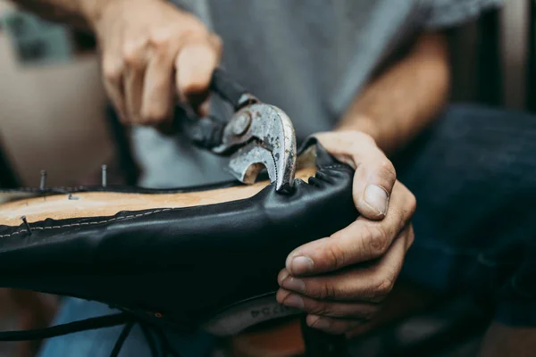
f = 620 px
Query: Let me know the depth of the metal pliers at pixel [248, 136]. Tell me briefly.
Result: The estimated depth of the metal pliers at pixel [248, 136] from the camera is 0.411 metres.
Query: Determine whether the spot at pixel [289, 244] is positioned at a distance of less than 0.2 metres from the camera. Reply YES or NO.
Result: NO
